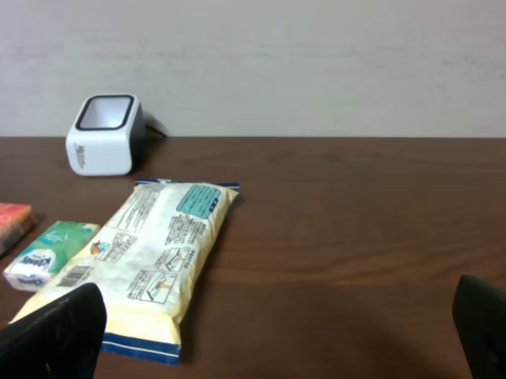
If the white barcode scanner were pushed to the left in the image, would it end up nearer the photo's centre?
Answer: No.
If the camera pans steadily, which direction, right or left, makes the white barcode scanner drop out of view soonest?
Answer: Right.
